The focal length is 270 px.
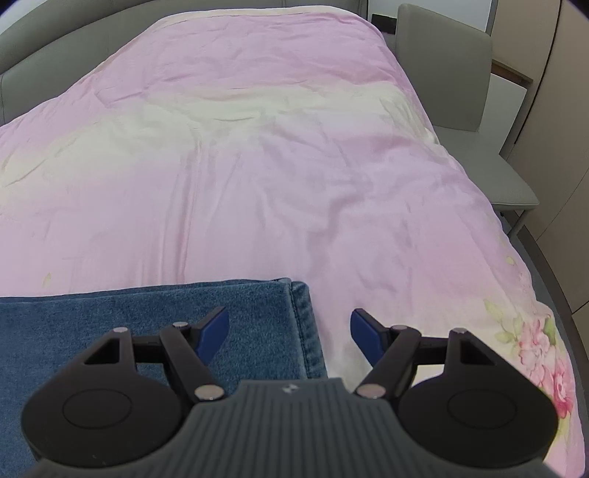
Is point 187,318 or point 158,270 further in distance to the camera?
point 158,270

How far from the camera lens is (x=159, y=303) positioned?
8.19 inches

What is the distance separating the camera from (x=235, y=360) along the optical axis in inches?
7.52

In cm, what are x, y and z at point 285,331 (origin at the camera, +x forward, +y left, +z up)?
(20.0, 0.4, -6.5)

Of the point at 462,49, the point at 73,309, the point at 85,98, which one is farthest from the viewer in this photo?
the point at 462,49

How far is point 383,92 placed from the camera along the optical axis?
0.453 meters

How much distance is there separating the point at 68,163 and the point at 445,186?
597 mm

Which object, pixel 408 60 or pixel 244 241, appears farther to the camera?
pixel 408 60

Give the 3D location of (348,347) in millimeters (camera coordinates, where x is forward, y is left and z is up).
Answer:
(214, -48, -85)

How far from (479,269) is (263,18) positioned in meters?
0.784

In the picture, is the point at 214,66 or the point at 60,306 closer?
the point at 60,306

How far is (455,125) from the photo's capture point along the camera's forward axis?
78.7 cm

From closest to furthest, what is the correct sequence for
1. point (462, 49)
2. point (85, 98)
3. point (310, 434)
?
point (310, 434)
point (85, 98)
point (462, 49)

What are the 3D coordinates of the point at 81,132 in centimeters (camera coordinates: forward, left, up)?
(39.3, 42.4, 23.0)

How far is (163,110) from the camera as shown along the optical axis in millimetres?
422

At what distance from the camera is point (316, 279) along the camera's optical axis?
9.81 inches

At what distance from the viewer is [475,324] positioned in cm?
20.4

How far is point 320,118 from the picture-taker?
0.375m

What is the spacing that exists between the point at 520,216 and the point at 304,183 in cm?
80.6

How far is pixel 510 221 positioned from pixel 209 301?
1.324 m

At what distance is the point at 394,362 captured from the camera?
6.9 cm

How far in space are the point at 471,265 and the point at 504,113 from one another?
3.835ft
